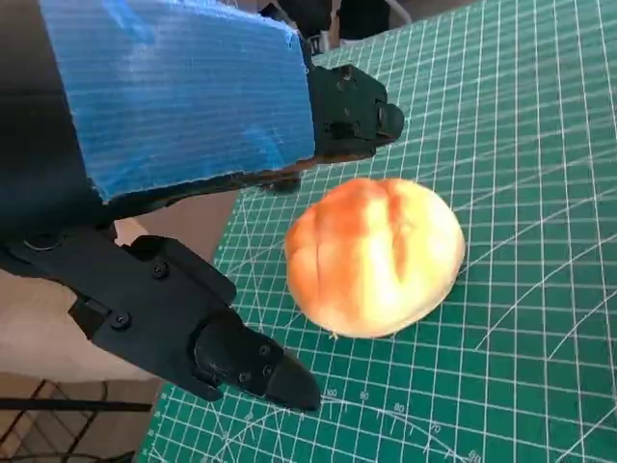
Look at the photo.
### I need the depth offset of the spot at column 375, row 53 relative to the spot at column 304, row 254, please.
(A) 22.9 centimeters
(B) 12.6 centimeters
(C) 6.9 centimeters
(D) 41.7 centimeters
B

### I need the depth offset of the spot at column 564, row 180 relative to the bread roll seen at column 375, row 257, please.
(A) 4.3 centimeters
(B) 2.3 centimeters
B

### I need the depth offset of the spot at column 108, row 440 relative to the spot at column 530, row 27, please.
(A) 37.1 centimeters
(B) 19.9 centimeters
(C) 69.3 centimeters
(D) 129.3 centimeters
C

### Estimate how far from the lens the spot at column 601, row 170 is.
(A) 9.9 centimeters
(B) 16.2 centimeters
B

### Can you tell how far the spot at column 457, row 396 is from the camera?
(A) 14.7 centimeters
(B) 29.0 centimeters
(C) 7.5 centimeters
A

